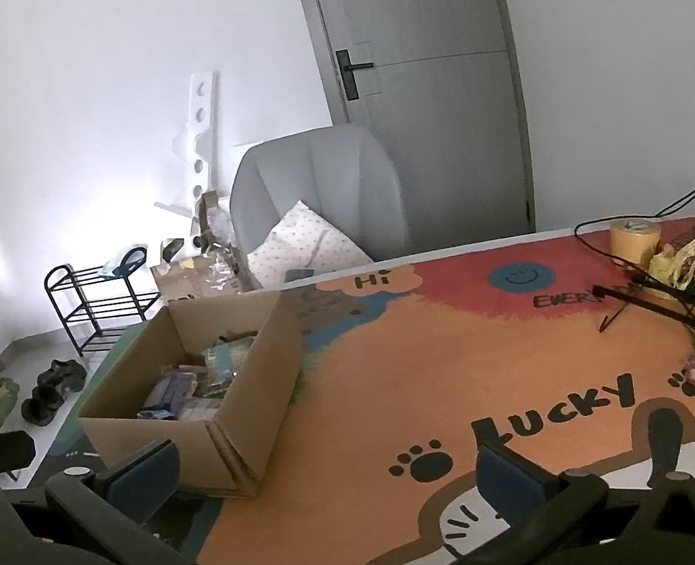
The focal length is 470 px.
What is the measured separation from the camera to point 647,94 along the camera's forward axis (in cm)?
97.6

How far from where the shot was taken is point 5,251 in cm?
223.4

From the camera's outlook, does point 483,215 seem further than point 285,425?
Yes

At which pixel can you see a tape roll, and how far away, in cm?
(633, 236), 56.2 cm

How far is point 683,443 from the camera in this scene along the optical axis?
309 millimetres

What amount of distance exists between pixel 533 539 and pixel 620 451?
0.347 meters

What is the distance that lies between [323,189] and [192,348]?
834 mm

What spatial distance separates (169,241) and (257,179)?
0.968 metres

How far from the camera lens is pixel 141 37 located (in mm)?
1804

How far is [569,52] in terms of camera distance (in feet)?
4.456

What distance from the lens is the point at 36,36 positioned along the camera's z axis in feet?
5.695

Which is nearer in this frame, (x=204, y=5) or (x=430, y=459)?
(x=430, y=459)

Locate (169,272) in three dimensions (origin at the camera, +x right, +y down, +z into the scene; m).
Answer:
(-0.782, -0.055, 1.966)

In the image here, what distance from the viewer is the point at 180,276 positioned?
6.474ft

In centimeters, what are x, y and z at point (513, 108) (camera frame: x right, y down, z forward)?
(76.9, -81.9, 197.3)

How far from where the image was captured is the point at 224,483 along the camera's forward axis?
0.354 metres

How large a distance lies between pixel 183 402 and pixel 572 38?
5.199 ft
